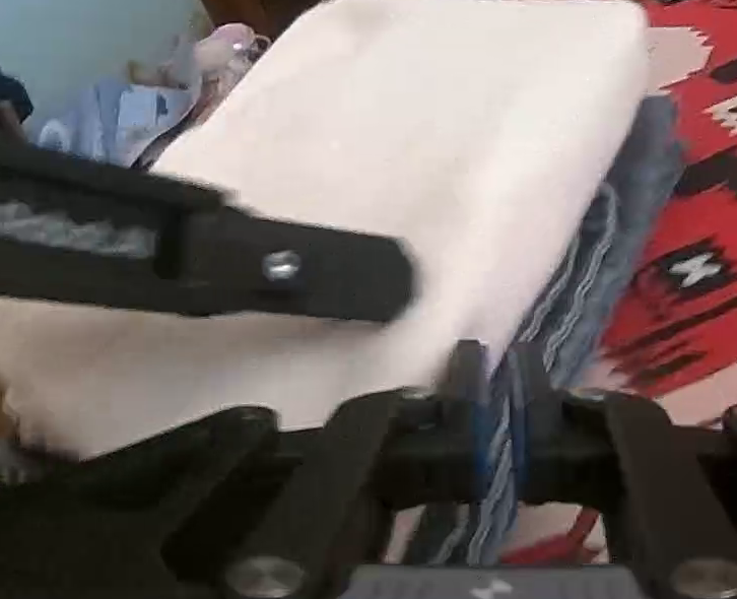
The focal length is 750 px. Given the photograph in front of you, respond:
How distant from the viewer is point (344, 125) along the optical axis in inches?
8.85

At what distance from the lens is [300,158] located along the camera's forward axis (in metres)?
0.218

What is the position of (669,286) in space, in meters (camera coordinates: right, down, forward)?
(0.096, -0.002, 0.229)

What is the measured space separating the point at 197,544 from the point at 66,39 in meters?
1.527

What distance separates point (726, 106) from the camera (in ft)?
0.913

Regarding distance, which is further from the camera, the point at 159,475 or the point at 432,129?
the point at 432,129

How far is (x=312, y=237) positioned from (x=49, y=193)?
53mm

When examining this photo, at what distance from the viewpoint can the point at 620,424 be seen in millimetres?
85

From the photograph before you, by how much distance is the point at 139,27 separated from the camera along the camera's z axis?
149.1 centimetres

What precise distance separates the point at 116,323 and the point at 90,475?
4.82 inches

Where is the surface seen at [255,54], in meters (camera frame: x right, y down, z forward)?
(-0.224, -0.457, 1.372)

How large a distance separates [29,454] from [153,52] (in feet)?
4.835

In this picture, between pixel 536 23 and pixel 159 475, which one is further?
pixel 536 23

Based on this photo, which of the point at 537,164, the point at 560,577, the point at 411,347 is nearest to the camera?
the point at 560,577

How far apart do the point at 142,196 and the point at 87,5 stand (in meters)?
1.496

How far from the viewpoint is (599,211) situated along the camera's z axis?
233 millimetres

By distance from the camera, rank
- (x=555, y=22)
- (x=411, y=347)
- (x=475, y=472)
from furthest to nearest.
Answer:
(x=555, y=22)
(x=411, y=347)
(x=475, y=472)

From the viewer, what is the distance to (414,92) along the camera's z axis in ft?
0.737

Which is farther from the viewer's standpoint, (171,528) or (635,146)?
(635,146)

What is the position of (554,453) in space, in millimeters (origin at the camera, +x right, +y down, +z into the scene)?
(22, 19, 88)

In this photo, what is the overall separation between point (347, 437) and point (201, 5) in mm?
1703

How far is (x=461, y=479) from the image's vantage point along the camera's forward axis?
9.2 centimetres

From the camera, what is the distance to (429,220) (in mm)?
171
